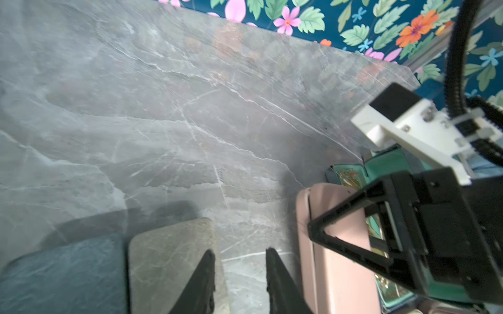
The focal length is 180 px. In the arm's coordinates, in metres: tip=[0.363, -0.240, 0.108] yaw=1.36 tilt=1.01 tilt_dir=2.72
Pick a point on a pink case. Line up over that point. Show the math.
Pink case: at (340, 271)
Going straight down, the gripper lands at: (215, 258)
Error right in the picture ≈ 0.104 m
Error up in the picture ≈ -0.010 m
Picture right, in the arm's axes = (cos(yaw), sin(yaw)) = (cos(1.36), sin(1.36)) = (0.209, 0.978)
Picture up, in the arm's axes = (-sin(yaw), cos(yaw)) = (-0.978, 0.209)
Move = error right × picture right + error up × picture up = 0.104 × (0.209, 0.978) + (-0.010) × (-0.978, 0.209) = (0.032, 0.100) m
Goal = tip + move = (0.363, -0.240) + (0.032, 0.100) = (0.395, -0.140) m
Distance to move = √(0.032² + 0.100²) = 0.105 m
Lined up before the move (within 0.02 m)? 0.105 ≥ 0.02, so no
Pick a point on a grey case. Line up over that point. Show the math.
Grey case: at (163, 258)
Going straight down, the gripper lands at: (215, 258)
Error right in the picture ≈ -0.045 m
Error up in the picture ≈ 0.000 m
Picture right, in the arm's axes = (cos(yaw), sin(yaw)) = (cos(1.36), sin(1.36)) = (0.209, 0.978)
Picture up, in the arm's axes = (-sin(yaw), cos(yaw)) = (-0.978, 0.209)
Move = error right × picture right + error up × picture up = -0.045 × (0.209, 0.978) + 0.000 × (-0.978, 0.209) = (-0.009, -0.044) m
Goal = tip + move = (0.363, -0.240) + (-0.009, -0.044) = (0.354, -0.284) m
Distance to move = √((-0.009)² + (-0.044)²) = 0.045 m
Lined up before the move (within 0.02 m)? 0.045 ≥ 0.02, so no
